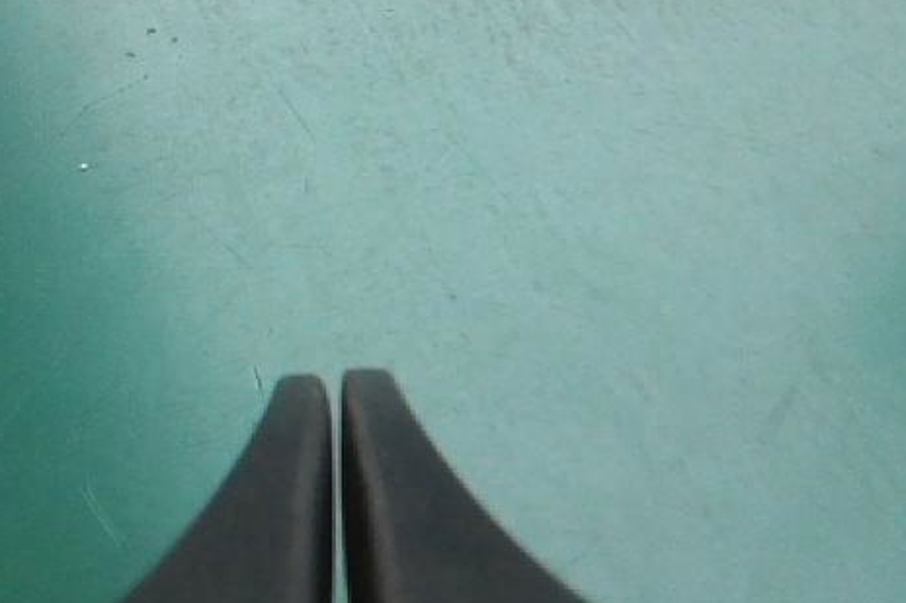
Q1. Left or right of the claw is the teal-green cover at 489,63?
A1. Right.

Q2. Would moving the gripper 4 inches in its pointing direction leave it still before the teal-green cover at 489,63?
A2. Yep.

